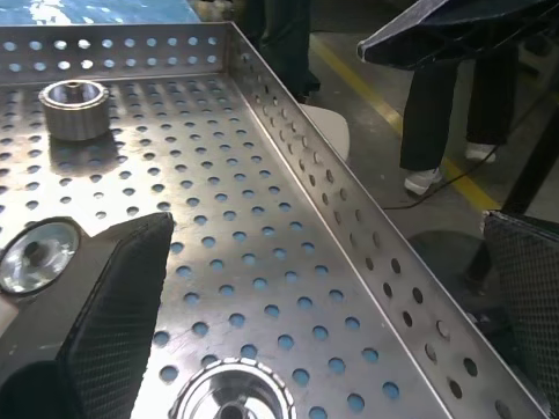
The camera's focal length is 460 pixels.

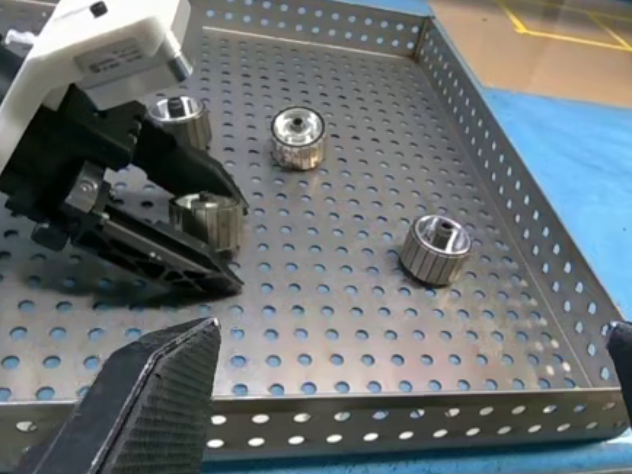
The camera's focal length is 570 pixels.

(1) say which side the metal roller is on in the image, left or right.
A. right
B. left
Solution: A. right
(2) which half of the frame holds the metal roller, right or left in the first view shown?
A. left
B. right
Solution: A. left
